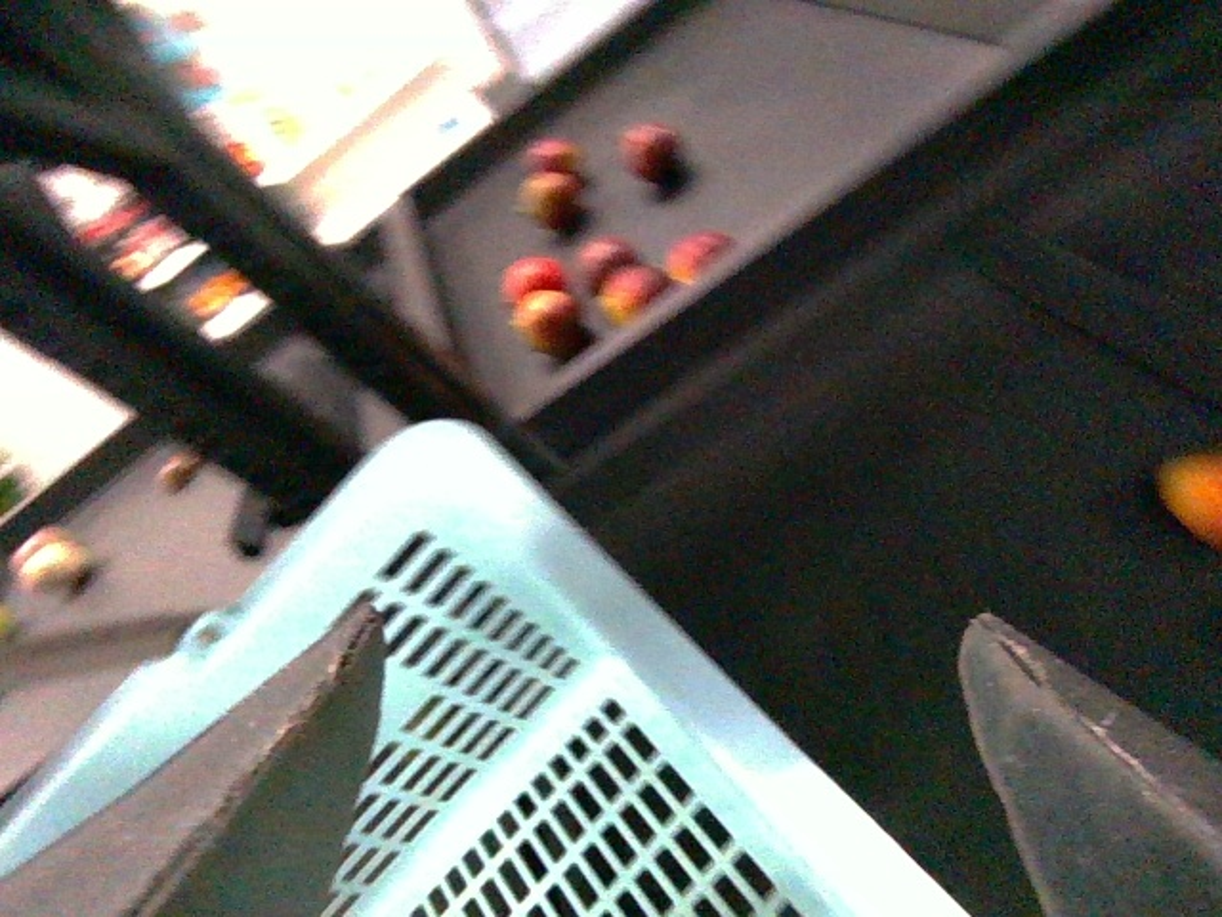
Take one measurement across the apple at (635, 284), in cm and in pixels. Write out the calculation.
Real span ~ 7.3 cm
Edges: (606, 311), (654, 267)
Span in the image = sqrt((654 - 606)**2 + (311 - 267)**2) = 65 px
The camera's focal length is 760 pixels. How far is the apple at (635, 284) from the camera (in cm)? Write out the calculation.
Distance = focal length * real span / span in the image = 760 * 7.3 / 65 = 85.4 cm
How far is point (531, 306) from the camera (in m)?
0.914
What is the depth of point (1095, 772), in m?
0.075
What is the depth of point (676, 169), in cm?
104.9
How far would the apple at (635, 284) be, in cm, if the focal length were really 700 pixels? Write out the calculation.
Distance = focal length * real span / span in the image = 700 * 7.3 / 65 = 78.6 cm
